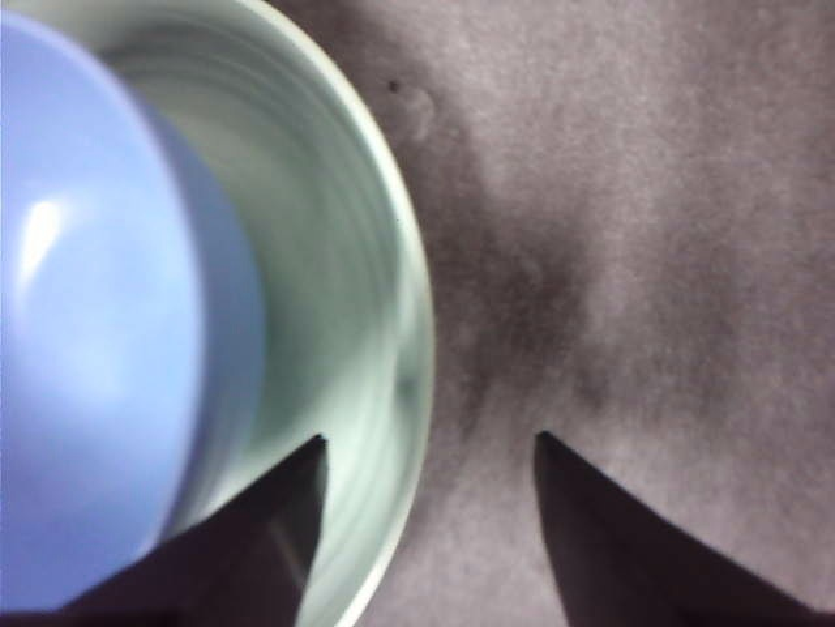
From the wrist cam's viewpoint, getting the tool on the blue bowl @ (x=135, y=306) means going up.
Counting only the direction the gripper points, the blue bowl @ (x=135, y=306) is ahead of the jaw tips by 0.047 metres.
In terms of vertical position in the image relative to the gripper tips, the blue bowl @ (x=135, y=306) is further up.
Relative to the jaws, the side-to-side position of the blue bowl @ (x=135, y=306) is 0.081 metres left.
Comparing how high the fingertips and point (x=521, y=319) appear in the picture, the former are lower.
